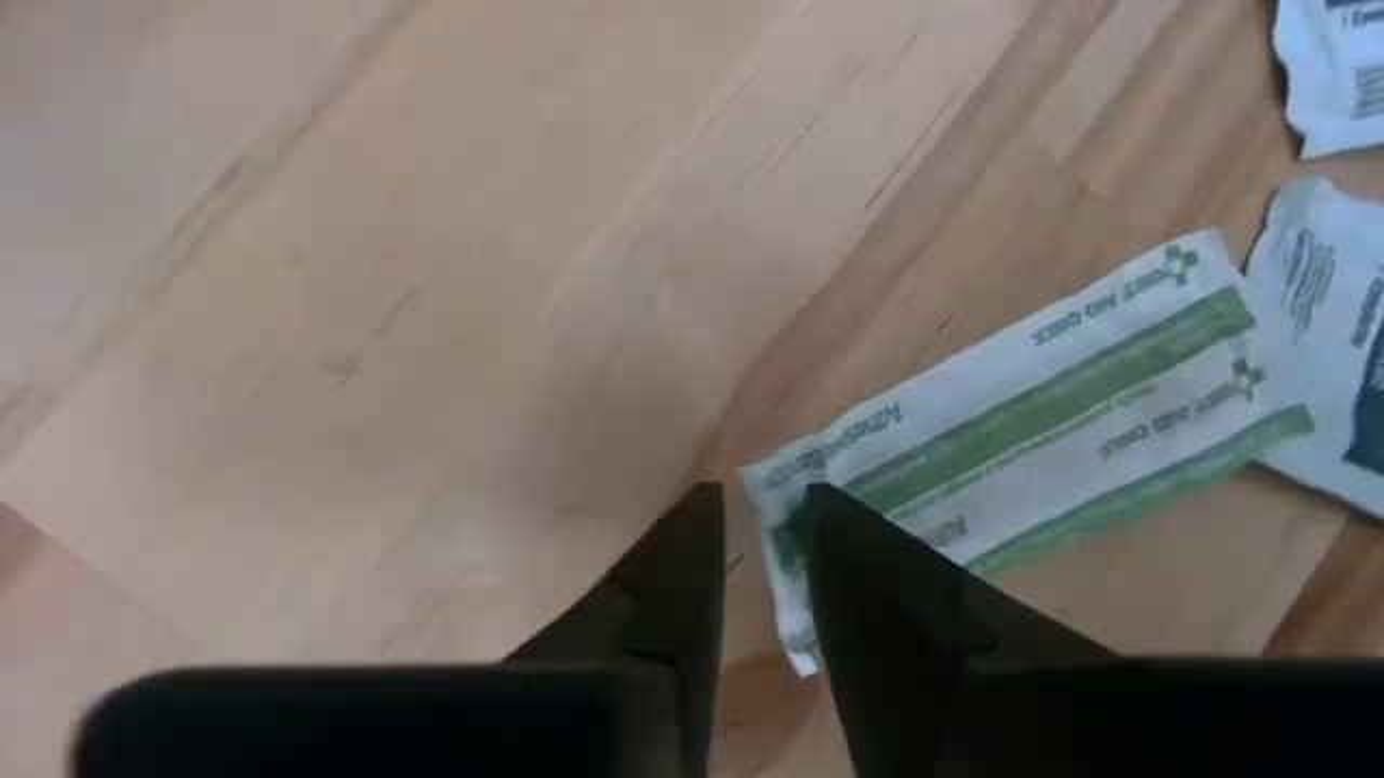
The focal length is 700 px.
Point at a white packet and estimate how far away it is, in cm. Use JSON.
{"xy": [1116, 400], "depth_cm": 10.6}
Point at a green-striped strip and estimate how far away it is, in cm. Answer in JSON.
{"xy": [1214, 320], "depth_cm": 10.8}
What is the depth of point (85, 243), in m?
0.091
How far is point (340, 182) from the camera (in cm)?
9.5
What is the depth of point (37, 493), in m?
0.090
